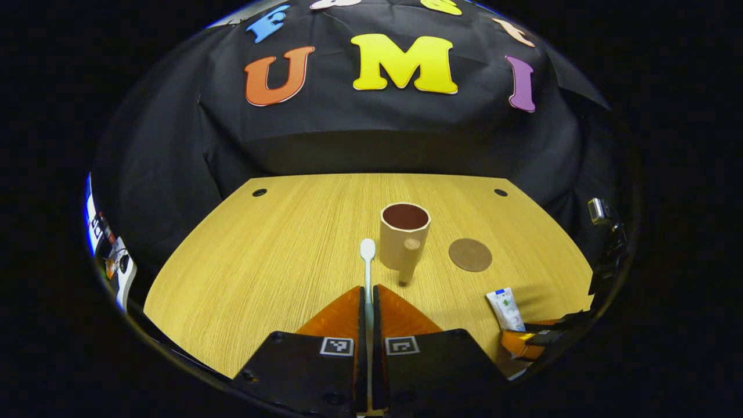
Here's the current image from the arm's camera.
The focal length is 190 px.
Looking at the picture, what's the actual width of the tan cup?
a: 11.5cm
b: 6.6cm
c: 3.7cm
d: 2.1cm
b
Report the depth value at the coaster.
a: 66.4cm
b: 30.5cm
b
